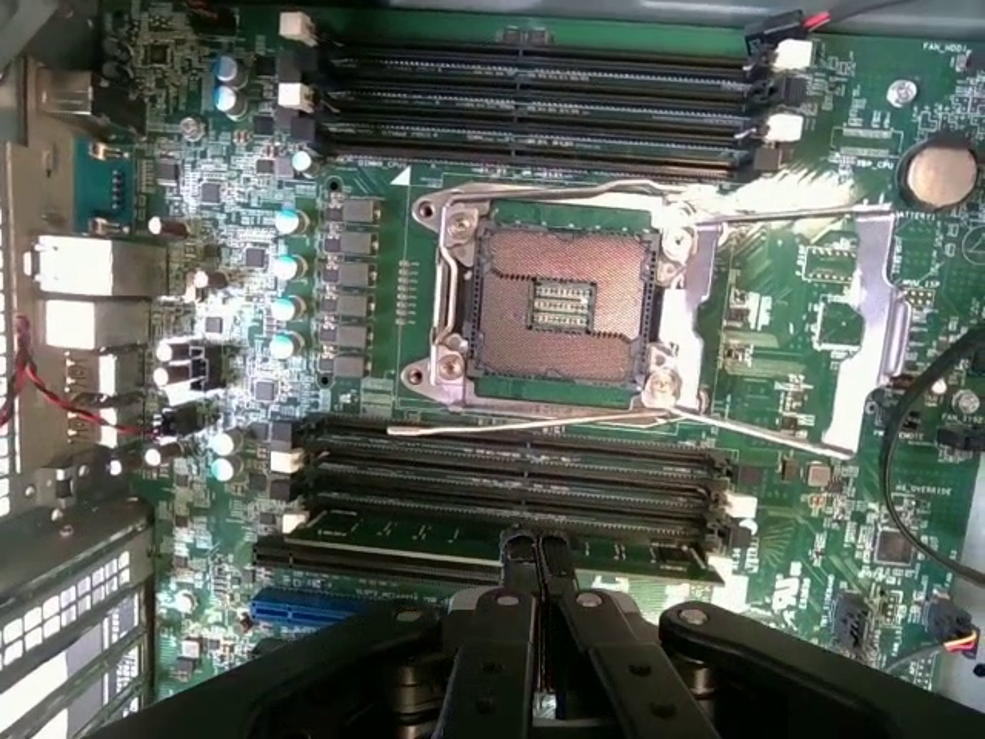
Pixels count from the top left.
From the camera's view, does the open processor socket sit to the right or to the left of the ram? right
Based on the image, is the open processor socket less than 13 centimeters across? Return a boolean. True
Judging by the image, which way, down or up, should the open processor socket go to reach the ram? down
